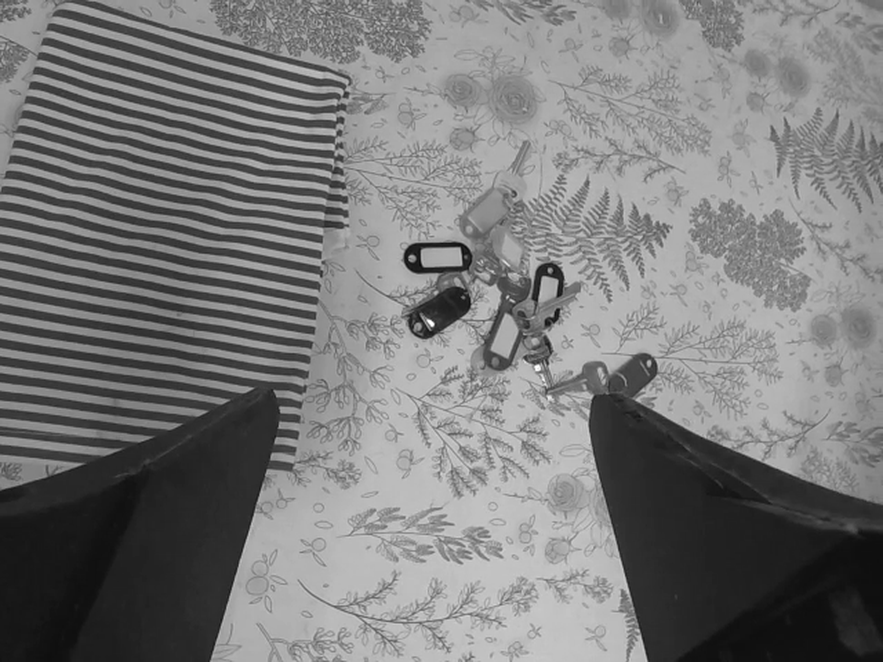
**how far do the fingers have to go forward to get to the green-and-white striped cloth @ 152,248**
about 16.9 centimeters

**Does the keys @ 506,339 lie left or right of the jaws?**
right

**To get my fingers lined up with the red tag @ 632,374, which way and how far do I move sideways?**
right: 14.5 centimeters

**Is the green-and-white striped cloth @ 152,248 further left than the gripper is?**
yes

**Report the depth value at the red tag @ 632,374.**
about 40.2 centimeters

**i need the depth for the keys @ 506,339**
about 37.9 centimeters

